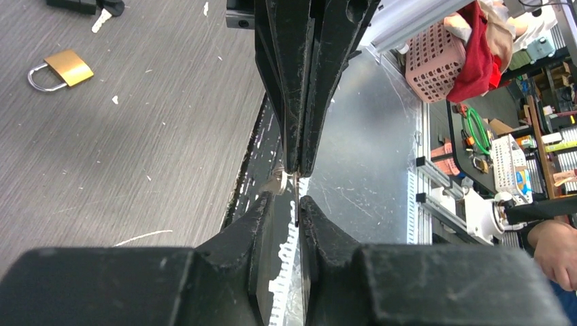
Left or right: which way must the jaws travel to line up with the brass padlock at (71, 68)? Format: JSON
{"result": "left"}
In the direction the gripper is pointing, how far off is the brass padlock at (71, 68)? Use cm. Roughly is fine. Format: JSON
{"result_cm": 21}
